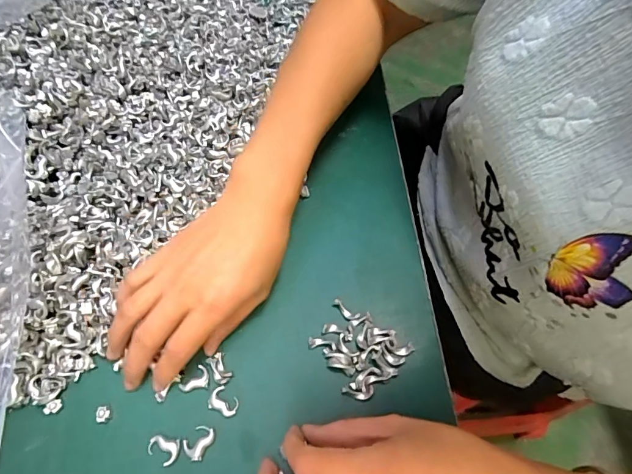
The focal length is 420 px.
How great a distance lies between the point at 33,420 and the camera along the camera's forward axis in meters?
0.258

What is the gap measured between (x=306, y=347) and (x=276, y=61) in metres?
0.286

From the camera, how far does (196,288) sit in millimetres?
246

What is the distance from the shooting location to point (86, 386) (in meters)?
0.269

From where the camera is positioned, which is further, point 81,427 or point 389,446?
point 81,427

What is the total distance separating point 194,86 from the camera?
1.232ft

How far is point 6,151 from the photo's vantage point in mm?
301

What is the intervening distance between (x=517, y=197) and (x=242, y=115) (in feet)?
0.767

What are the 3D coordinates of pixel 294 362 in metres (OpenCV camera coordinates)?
(-0.015, 0.086, 0.284)

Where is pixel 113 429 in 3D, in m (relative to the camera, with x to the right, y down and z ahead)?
(-0.129, 0.122, 0.257)

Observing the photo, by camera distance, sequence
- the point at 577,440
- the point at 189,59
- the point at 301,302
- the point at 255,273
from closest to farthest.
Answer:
1. the point at 255,273
2. the point at 301,302
3. the point at 189,59
4. the point at 577,440

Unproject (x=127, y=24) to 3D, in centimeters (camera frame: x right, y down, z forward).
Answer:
(-17.7, -19.9, 38.1)

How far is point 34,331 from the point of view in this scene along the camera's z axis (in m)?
0.271

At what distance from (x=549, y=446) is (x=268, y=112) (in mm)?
1059

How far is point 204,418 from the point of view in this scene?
26.1 centimetres

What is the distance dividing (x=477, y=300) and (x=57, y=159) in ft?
1.162

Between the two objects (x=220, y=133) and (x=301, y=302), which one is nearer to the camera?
(x=301, y=302)

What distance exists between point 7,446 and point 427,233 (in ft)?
1.237

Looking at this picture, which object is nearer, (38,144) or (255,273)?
(255,273)

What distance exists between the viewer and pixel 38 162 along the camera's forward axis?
1.029ft

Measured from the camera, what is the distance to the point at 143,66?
368mm

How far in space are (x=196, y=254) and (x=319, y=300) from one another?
0.097 metres

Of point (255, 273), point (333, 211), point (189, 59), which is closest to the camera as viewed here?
point (255, 273)
